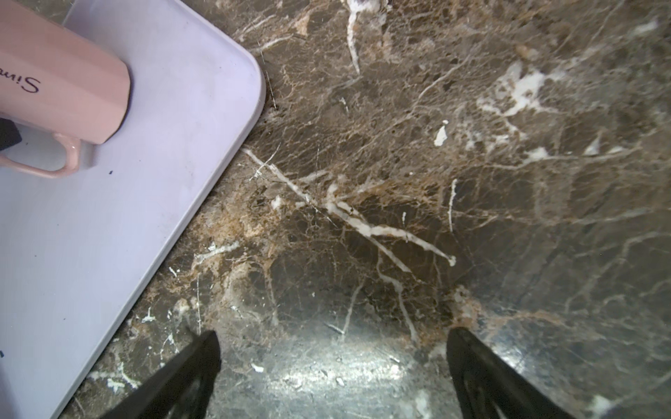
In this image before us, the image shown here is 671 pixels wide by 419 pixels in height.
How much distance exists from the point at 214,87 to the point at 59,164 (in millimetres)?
199

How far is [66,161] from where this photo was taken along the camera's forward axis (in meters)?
0.22

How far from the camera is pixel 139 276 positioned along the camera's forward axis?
0.19 meters

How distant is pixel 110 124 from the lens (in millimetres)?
216

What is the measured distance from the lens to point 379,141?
0.486 ft

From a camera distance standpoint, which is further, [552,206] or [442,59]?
[442,59]

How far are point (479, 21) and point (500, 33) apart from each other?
0.047ft

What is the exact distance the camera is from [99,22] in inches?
9.75

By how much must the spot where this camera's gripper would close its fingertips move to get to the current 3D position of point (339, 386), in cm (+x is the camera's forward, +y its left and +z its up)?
(4.5, -0.3, -4.9)

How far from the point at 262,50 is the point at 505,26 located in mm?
163

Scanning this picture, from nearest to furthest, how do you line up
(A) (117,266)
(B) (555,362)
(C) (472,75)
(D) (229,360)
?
(B) (555,362) < (C) (472,75) < (D) (229,360) < (A) (117,266)

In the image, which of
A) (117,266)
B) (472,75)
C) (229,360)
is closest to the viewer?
(472,75)

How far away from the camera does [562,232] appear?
11.6cm

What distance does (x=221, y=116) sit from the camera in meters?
0.18

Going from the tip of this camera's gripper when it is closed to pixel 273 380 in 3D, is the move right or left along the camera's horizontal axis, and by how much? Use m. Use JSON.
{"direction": "left", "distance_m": 0.040}

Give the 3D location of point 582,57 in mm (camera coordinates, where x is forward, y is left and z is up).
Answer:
(121, -128, 73)

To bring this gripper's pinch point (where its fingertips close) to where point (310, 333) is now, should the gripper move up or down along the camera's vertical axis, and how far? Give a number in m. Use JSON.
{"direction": "down", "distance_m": 0.024}

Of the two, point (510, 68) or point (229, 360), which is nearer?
point (510, 68)

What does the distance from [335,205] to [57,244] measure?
0.939 feet

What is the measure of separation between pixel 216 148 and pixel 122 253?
12.3cm

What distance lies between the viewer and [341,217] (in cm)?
15.0

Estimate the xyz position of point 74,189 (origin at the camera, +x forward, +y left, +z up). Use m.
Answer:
(0.231, 0.258, 0.017)

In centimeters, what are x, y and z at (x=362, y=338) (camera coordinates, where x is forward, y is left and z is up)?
(13.9, -1.6, -7.3)

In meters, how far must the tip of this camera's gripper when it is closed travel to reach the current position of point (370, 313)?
0.05

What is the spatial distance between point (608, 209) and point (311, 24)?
20.5 centimetres

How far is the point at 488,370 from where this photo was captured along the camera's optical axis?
7.0 cm
